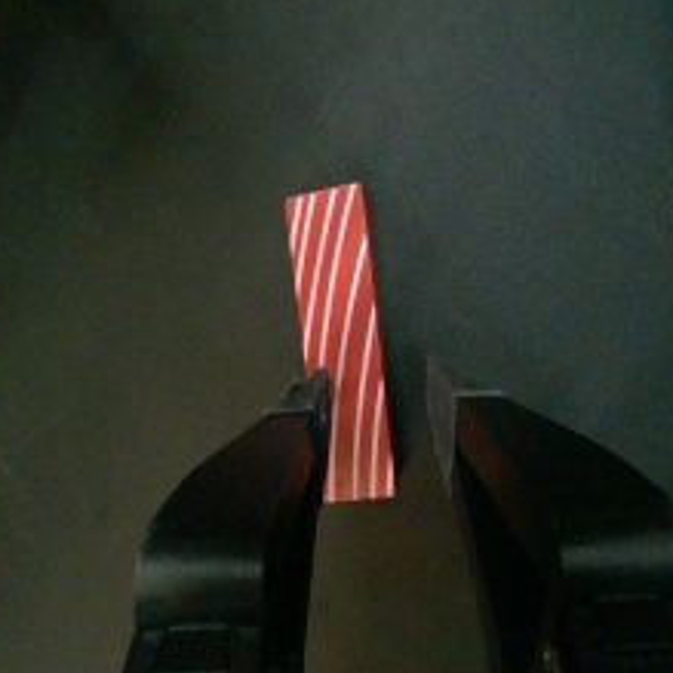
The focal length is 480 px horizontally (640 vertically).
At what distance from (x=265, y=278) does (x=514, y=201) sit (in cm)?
8.0

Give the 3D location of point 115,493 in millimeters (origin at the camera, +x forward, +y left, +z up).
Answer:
(177, 80, -42)

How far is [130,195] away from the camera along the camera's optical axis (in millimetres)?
167

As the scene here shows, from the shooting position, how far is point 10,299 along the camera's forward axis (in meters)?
0.181

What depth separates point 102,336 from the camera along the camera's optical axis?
17.3 cm

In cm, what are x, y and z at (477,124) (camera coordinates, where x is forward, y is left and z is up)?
(14.2, -4.2, 4.8)

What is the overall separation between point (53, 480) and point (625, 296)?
0.201 metres

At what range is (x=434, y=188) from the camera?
0.481ft

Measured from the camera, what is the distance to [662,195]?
0.133 meters

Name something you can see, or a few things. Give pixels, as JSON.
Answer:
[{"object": "flat red-and-white striped strip", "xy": [336, 293]}]

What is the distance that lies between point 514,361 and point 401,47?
80 mm

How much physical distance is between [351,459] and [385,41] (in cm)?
9.7

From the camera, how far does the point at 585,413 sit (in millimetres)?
142

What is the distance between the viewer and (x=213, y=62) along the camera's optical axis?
0.158m

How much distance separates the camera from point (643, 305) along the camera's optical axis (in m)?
0.136
